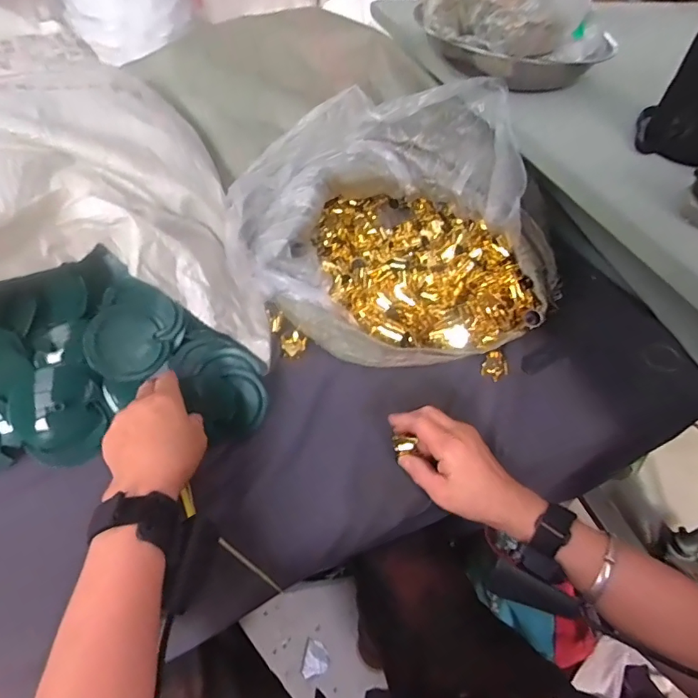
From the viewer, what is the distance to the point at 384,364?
0.543 meters

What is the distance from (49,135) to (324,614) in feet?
2.541

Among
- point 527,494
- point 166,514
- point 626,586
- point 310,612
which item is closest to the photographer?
point 166,514

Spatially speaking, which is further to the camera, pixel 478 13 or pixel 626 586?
pixel 478 13

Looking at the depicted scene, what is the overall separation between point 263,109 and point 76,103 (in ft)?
0.805

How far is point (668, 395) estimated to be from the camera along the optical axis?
0.619 m

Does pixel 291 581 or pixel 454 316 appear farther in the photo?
pixel 454 316

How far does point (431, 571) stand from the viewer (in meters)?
0.481

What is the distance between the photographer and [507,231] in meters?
0.569

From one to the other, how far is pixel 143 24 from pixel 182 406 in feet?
6.108

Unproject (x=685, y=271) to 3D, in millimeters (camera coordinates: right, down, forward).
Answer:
(288, -66, 411)

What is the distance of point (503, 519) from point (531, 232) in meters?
0.356

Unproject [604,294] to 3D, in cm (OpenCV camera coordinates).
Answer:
(35.1, -7.5, 66.1)

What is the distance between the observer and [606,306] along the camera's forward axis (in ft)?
2.162

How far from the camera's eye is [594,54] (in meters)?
0.580

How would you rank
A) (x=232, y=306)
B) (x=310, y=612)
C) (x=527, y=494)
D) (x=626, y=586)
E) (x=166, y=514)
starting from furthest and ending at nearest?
(x=310, y=612) → (x=232, y=306) → (x=527, y=494) → (x=626, y=586) → (x=166, y=514)

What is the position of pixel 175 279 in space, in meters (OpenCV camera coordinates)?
(-0.172, -0.069, 0.477)

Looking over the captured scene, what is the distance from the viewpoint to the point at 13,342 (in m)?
0.463

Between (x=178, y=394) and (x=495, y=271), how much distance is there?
39.0cm

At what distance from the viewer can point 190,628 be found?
16.19 inches

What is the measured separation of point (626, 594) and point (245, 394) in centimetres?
37.2

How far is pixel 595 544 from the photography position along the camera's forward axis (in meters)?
0.395

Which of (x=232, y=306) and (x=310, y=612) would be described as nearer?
(x=232, y=306)
